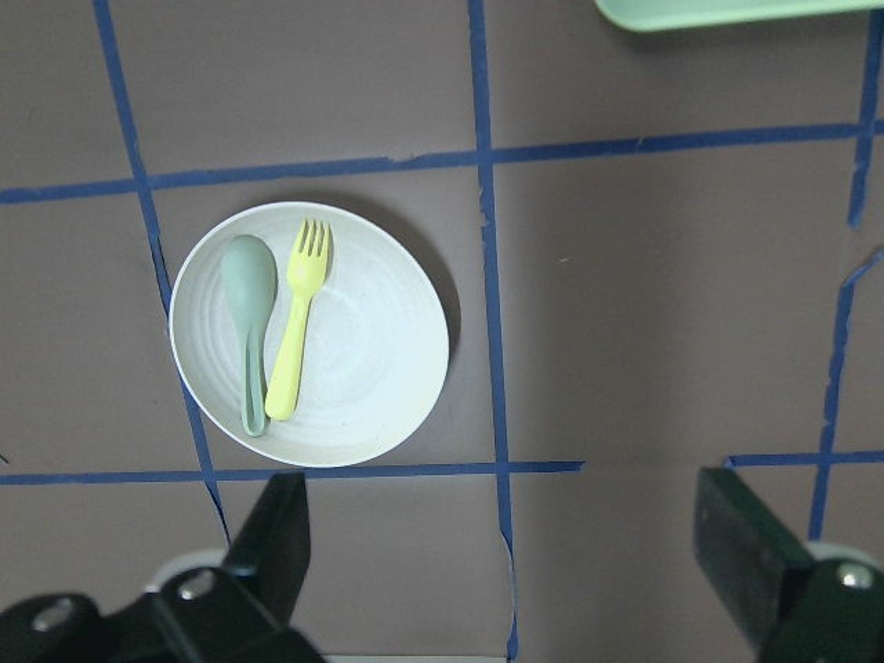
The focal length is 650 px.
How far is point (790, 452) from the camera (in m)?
0.48
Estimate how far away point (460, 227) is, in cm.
44.2
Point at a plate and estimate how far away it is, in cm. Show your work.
Pixel: (368, 333)
Edge pixels: (170, 334), (448, 334)
Apparent span = 448 - 170 = 278 px
True span: about 19.8 cm
Distance from the camera = focal length * true span / apparent span = 650 * 19.8 / 278 = 46.3 cm
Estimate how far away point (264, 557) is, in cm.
11.2
